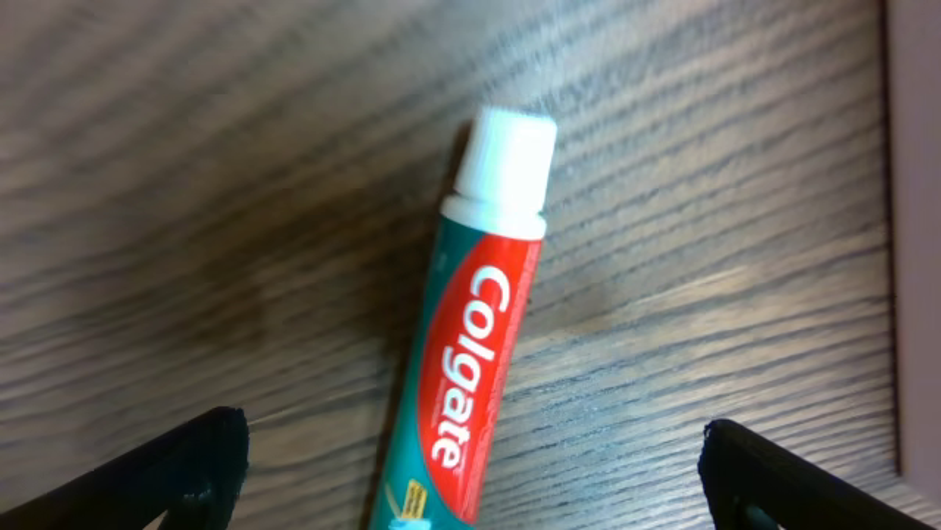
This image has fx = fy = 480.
Tell me the move, in the camera's own directions (left/right, up/down, forward/back), that brings the white cap near column 507, row 153 to where the toothpaste near column 485, row 258 is. Give it in m. Count right and up and forward as positive.
(-0.004, -0.020, +0.000)
Is the white cap near column 507, row 153 skinnier than 0.035 m? Yes or no?
yes
